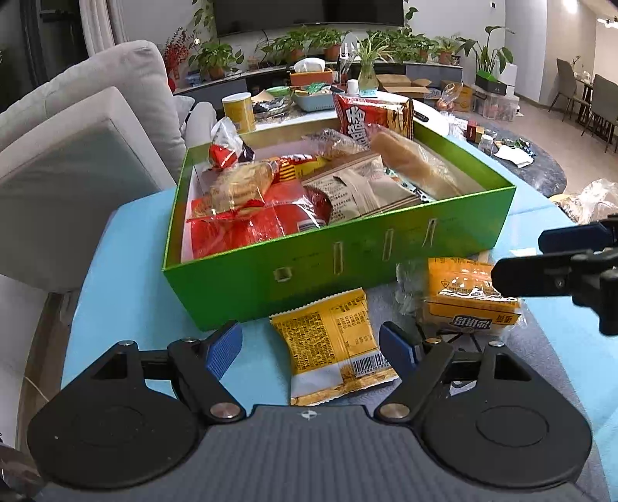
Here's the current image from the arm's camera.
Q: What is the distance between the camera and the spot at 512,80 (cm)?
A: Depth: 208.0 centimeters.
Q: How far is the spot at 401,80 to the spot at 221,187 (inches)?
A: Close to 97.6 inches.
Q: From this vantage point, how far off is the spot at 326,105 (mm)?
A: I'd say 857 millimeters.
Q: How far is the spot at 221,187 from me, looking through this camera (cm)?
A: The camera is 19.4 centimeters from the spot at 221,187.
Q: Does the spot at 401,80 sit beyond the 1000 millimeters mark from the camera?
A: yep
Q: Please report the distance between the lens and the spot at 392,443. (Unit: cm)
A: The depth is 4.9 centimeters.
